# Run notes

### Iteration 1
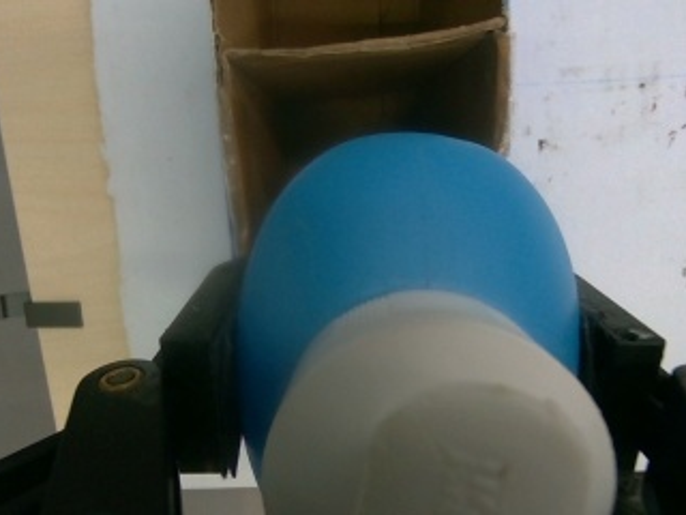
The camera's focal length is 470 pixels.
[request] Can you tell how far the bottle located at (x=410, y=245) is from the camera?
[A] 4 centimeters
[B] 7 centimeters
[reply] [B]
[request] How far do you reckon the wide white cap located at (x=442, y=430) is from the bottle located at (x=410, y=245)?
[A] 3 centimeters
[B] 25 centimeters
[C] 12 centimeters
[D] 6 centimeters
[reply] [A]
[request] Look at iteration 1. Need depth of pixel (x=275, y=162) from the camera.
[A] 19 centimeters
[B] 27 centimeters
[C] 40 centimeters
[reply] [B]
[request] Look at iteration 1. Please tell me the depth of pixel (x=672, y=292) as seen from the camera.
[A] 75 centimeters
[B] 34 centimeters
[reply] [B]

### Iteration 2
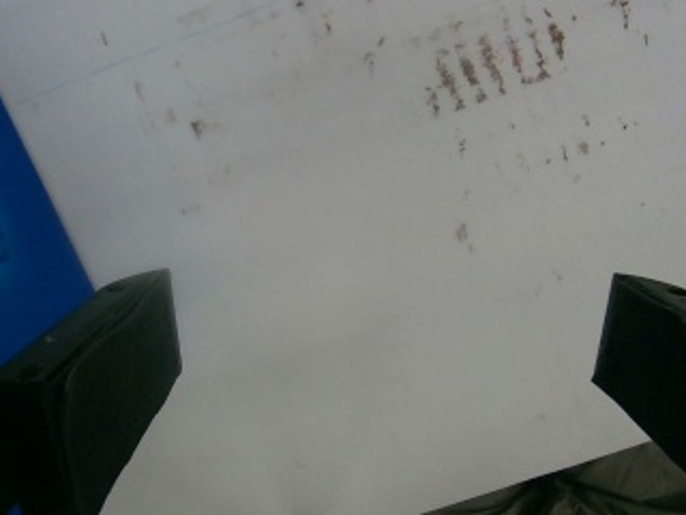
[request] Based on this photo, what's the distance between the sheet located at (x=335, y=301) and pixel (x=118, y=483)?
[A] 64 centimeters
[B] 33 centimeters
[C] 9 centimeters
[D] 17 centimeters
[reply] [D]
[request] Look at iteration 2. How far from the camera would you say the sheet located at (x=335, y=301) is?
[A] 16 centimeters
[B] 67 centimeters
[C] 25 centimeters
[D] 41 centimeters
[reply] [C]
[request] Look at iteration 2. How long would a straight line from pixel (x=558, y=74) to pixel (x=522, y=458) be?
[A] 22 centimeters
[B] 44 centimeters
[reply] [A]
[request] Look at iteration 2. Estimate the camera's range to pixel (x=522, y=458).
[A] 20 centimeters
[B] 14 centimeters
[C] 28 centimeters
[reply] [C]
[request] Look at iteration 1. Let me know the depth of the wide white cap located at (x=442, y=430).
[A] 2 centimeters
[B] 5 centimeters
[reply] [B]
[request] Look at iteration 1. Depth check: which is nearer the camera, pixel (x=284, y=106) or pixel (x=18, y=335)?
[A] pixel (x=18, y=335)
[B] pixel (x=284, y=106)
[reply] [B]
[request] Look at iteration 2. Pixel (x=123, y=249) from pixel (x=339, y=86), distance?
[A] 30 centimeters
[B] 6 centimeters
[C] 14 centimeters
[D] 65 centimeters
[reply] [C]
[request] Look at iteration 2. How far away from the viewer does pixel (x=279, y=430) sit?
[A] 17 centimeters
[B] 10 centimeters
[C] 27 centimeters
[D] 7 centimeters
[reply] [C]
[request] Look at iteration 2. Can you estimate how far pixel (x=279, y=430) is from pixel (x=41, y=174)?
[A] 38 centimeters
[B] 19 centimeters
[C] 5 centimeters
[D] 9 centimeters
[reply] [B]
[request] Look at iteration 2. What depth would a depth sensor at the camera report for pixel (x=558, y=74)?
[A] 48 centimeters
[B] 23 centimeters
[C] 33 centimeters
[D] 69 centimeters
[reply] [B]
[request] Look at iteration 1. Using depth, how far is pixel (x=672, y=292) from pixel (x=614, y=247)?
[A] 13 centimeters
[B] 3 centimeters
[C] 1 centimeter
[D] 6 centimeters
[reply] [D]
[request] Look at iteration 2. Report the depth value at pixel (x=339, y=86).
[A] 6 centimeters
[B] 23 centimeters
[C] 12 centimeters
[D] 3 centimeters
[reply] [B]
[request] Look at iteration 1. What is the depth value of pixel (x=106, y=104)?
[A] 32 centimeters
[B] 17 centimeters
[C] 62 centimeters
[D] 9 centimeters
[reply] [A]
